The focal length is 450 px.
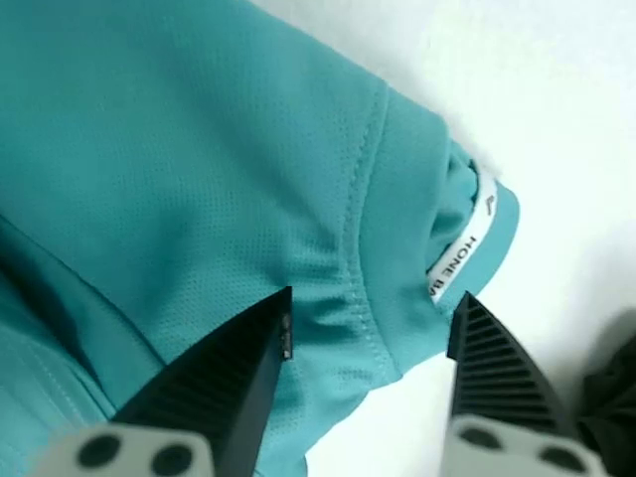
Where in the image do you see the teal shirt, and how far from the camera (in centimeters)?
[198,148], 13.4 centimeters

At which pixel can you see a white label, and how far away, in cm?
(459, 254), 14.6 cm

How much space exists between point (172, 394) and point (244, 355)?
0.058 feet

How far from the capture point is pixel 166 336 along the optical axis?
14.0cm

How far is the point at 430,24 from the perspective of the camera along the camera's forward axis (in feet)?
0.45

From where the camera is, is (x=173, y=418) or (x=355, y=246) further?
(x=355, y=246)

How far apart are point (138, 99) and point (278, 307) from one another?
0.241 feet

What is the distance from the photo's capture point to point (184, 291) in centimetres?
13.8

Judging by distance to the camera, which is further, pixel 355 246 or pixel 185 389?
pixel 355 246

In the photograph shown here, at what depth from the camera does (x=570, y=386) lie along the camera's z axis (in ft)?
0.56

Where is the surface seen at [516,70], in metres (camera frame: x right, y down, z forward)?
(0.060, -0.054, 0.143)

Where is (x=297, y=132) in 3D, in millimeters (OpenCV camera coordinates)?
(-9, -31, 130)

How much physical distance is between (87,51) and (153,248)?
0.196 feet

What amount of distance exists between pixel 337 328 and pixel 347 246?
0.03 m

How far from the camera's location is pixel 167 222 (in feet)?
0.45

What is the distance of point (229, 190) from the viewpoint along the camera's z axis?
0.14 m

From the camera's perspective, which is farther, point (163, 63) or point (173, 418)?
point (163, 63)

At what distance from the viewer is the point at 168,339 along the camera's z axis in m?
0.14

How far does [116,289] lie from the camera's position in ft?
0.47
